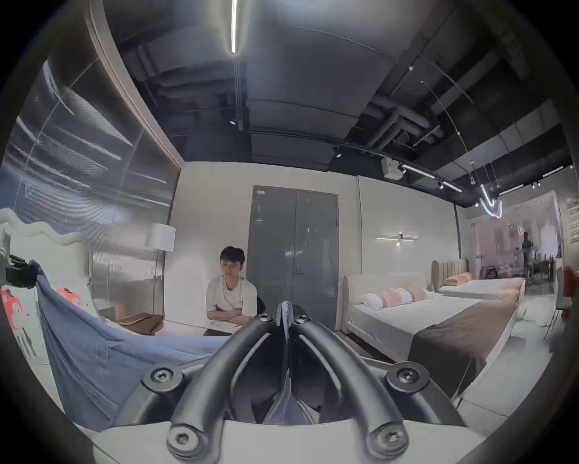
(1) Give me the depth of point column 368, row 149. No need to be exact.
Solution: 2.2 m
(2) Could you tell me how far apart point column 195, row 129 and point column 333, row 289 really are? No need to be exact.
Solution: 3.9 m
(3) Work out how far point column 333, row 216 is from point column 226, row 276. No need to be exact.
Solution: 2.1 m
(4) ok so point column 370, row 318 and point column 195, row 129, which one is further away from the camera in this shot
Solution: point column 195, row 129
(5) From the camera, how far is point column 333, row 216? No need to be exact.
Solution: 2.8 m
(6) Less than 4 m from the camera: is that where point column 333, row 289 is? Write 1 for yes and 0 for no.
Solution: 1
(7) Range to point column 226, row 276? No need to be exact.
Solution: 1.3 m
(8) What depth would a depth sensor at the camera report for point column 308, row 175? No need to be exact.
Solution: 2.8 m
